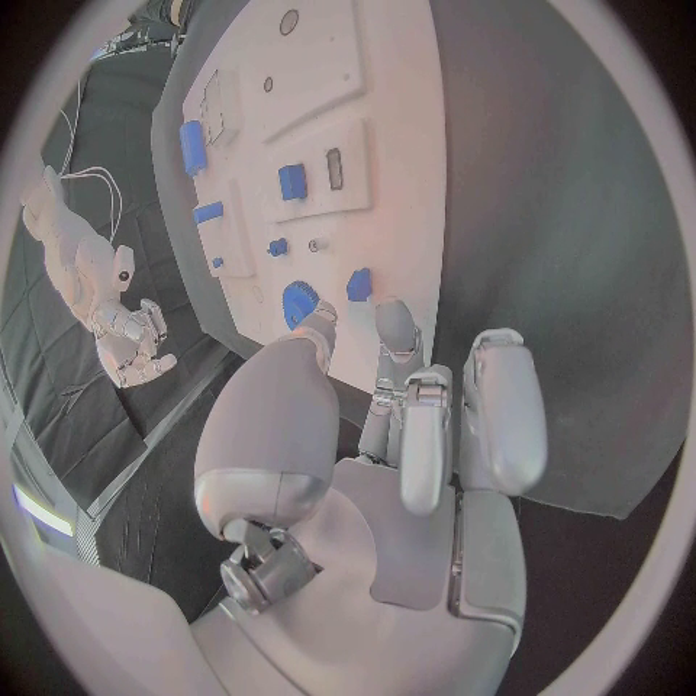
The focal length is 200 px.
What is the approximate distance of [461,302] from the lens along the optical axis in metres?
0.125

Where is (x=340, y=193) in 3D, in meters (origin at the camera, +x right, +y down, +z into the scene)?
(-0.008, -0.092, 0.127)

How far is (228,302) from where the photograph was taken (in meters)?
0.339

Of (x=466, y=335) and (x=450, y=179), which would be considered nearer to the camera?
(x=450, y=179)

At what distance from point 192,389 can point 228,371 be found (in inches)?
10.53

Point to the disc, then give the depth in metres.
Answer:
[300, 303], 0.196 metres

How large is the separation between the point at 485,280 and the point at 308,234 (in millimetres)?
149

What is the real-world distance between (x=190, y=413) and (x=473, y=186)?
1.278m

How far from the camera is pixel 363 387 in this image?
21.9 cm

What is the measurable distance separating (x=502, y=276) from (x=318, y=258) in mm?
150

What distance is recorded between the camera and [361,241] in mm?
142

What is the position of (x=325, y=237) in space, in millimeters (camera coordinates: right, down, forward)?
(-22, -79, 158)

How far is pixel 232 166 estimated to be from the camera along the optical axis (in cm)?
17.0

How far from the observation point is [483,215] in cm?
9.3

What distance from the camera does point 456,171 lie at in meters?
0.090

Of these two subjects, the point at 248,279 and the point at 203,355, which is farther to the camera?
the point at 203,355

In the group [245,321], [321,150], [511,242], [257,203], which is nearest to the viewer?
[511,242]

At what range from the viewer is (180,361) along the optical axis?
3.036 feet
